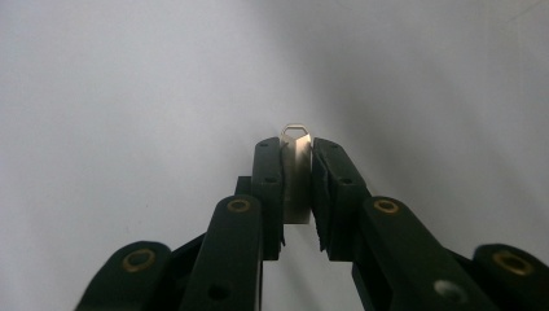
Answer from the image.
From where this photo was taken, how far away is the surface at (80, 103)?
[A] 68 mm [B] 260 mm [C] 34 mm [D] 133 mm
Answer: [D] 133 mm
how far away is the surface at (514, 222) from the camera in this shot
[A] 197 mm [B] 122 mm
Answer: [B] 122 mm
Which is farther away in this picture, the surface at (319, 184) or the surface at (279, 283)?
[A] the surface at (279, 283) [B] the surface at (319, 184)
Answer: [A] the surface at (279, 283)
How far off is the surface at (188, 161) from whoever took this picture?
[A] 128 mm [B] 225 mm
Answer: [A] 128 mm
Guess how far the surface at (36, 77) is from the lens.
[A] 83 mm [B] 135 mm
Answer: [B] 135 mm
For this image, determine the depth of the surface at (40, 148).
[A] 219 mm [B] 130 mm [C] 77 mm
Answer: [B] 130 mm
